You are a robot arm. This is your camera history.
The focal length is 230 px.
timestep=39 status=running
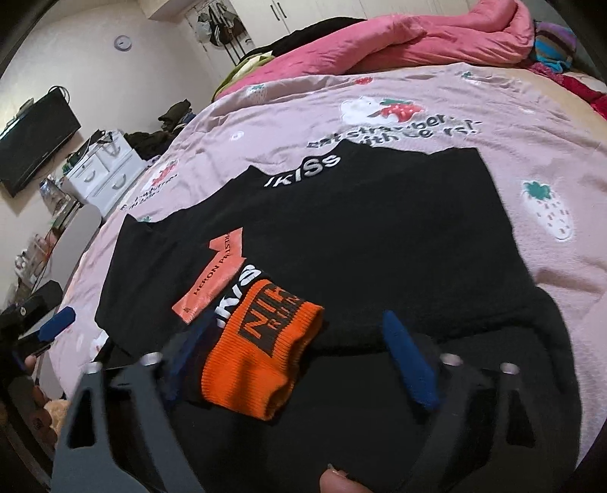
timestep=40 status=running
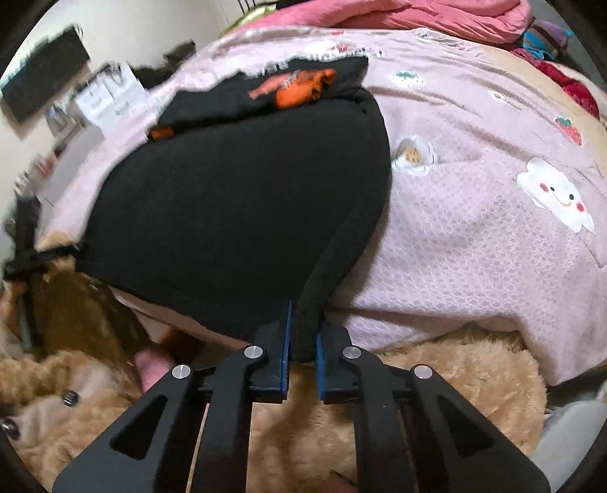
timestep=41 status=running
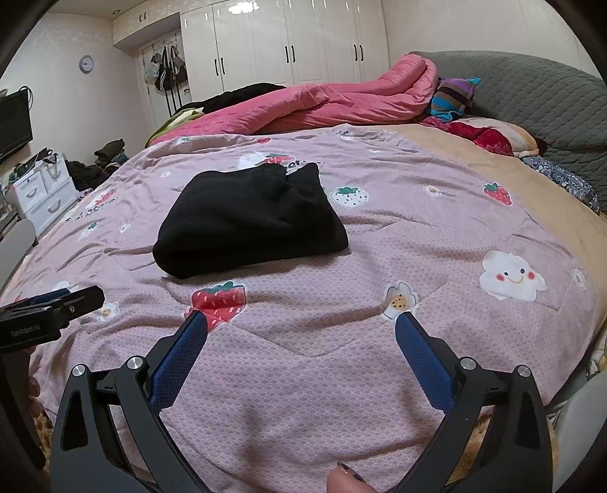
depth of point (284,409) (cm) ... 12
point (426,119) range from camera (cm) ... 101
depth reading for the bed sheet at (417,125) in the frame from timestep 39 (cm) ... 25
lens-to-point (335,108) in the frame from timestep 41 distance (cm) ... 94
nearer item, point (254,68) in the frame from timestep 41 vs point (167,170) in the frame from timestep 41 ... point (167,170) in the frame from timestep 41
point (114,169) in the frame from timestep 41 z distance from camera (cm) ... 158
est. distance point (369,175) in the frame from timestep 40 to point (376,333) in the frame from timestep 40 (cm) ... 10
